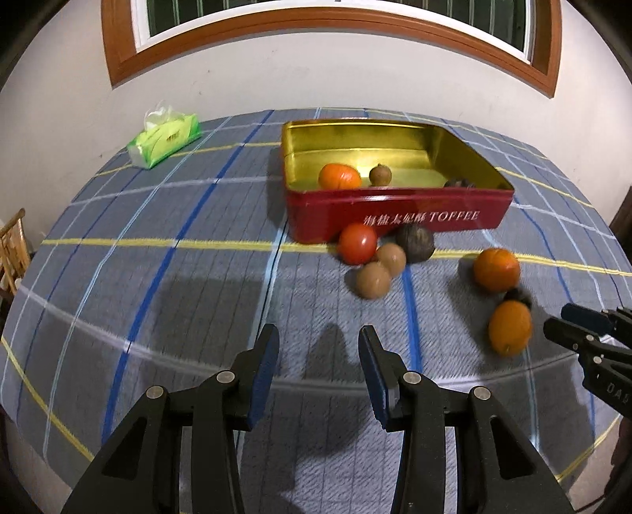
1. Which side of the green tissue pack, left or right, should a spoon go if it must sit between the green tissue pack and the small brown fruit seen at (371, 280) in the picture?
right
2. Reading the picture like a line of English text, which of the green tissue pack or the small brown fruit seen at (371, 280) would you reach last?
the small brown fruit
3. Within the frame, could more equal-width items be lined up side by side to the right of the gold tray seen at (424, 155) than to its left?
no
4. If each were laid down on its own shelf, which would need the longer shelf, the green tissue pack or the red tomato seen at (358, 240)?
the green tissue pack
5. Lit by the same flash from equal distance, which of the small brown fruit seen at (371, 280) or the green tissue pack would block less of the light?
the small brown fruit
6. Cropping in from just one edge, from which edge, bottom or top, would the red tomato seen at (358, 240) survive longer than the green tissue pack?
top
